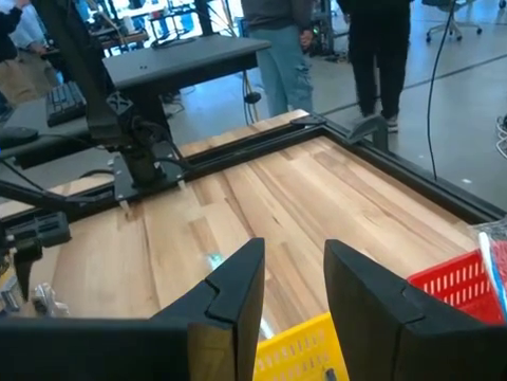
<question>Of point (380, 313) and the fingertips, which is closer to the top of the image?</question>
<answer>the fingertips</answer>
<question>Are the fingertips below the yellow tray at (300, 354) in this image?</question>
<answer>no</answer>
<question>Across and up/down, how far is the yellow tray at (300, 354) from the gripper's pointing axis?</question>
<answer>0.016 metres right, then 0.174 metres down</answer>
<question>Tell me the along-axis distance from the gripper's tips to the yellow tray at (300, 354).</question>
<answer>0.127 metres</answer>
